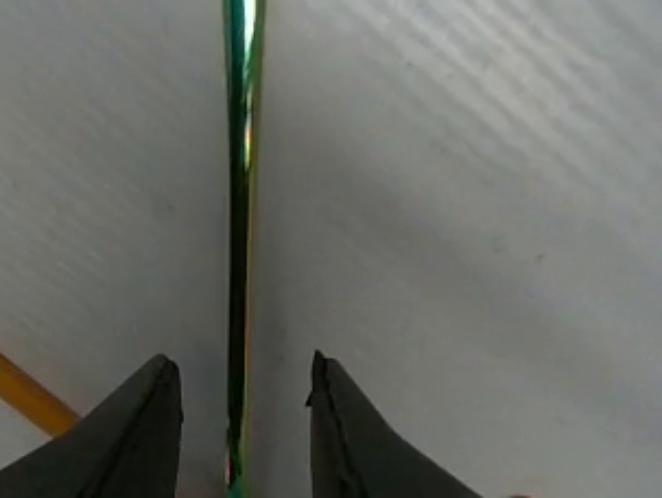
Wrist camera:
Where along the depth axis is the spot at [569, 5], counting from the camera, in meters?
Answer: Around 0.170 m.
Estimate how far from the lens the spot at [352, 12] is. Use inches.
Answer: Around 6.7 in.
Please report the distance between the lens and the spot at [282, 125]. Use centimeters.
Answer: Around 17.4 cm.
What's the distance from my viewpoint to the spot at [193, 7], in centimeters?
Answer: Around 16.8 cm.
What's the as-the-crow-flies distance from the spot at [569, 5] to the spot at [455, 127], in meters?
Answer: Around 0.031 m.
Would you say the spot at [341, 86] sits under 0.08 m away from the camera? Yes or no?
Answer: No.
